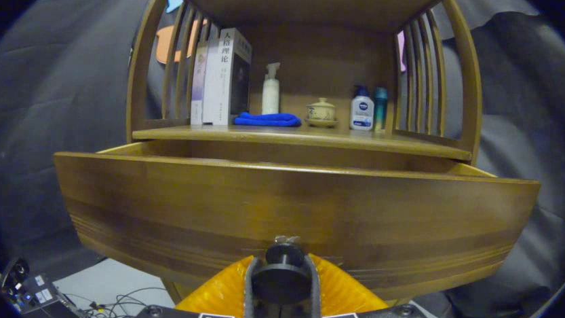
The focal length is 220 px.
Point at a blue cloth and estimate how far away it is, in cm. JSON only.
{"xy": [274, 119], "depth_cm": 45.9}
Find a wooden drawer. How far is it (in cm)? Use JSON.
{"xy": [180, 204], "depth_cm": 14.1}
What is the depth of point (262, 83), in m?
0.57
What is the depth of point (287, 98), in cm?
58.4
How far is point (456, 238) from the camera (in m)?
0.14
